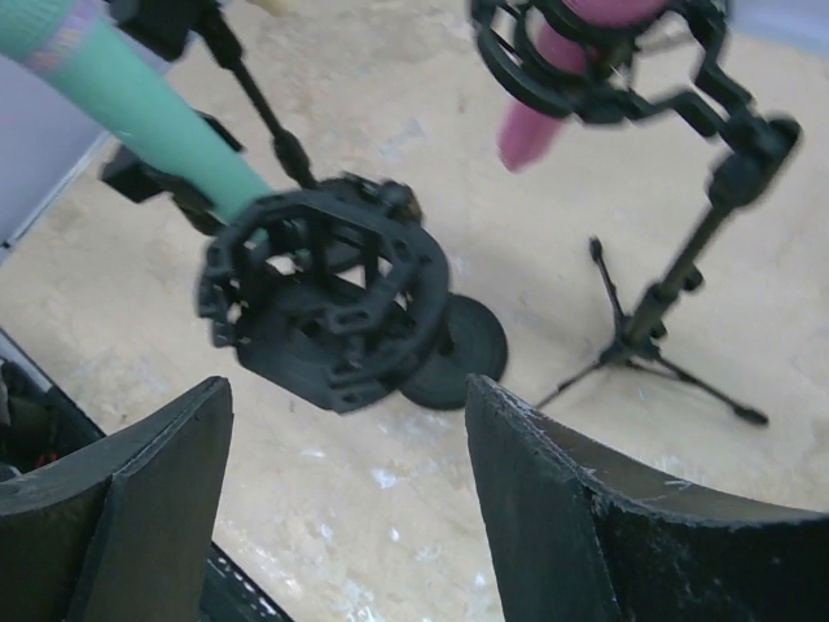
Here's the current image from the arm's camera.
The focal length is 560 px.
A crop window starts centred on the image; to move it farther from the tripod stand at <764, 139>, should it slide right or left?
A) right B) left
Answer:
B
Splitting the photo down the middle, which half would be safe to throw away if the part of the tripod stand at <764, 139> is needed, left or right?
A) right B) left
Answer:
B
